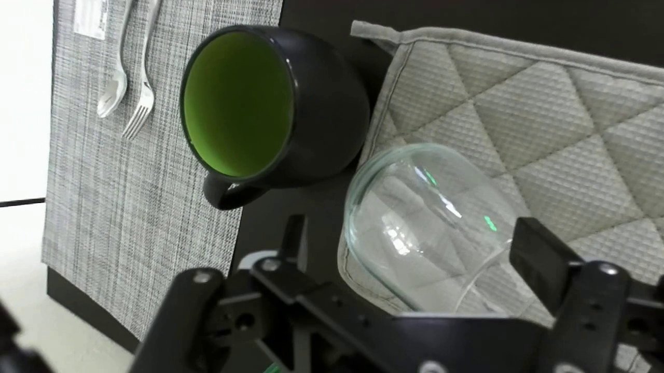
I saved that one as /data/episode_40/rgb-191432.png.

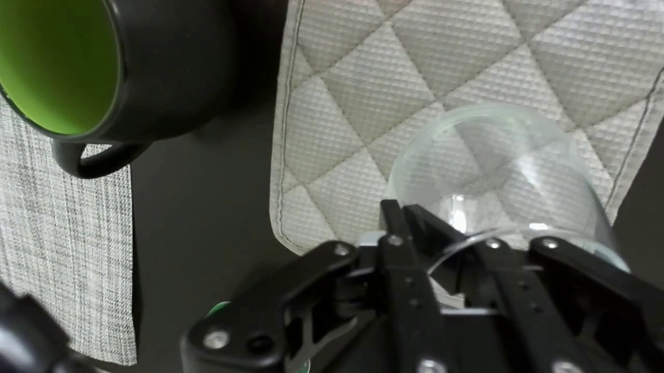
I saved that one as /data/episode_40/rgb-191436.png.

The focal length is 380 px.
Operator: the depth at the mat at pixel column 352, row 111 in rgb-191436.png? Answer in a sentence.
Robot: It's roughly 24 cm from the lens.
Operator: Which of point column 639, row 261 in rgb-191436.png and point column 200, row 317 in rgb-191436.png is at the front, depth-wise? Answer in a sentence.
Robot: Point column 639, row 261 in rgb-191436.png is nearer.
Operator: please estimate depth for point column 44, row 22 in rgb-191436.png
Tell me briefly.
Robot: Close to 19 cm.
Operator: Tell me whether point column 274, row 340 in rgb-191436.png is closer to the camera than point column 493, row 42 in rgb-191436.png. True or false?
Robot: true
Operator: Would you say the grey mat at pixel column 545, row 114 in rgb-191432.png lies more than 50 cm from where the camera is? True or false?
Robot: false
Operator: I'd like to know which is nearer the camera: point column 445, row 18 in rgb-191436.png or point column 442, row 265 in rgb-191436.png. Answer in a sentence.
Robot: Point column 442, row 265 in rgb-191436.png is the nearer one.
